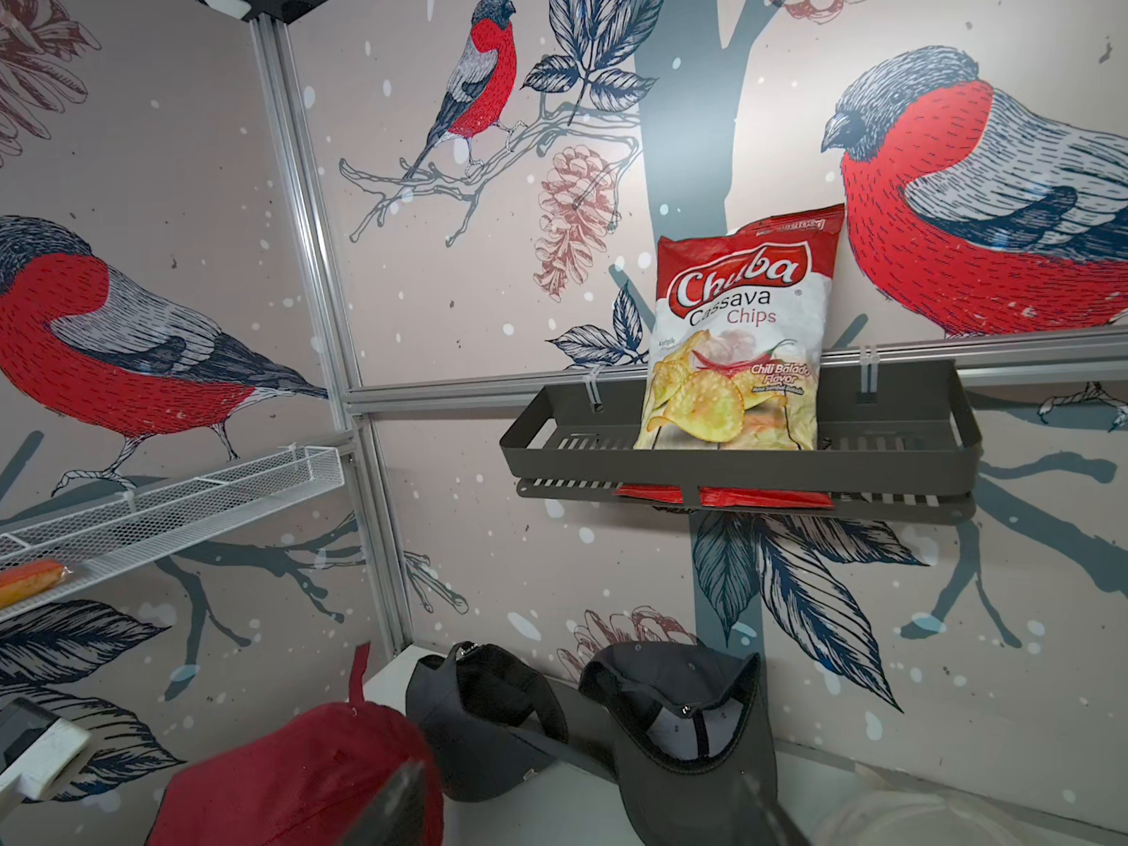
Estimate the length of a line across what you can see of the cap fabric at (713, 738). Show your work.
True size ≈ 16.5 cm
Edges: (612, 752), (770, 731)
Apparent size = √((770 − 612)² + (752 − 731)²) = 159 px
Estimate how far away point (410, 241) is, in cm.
69.4
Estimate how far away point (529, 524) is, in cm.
72.5
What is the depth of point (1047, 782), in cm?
47.7
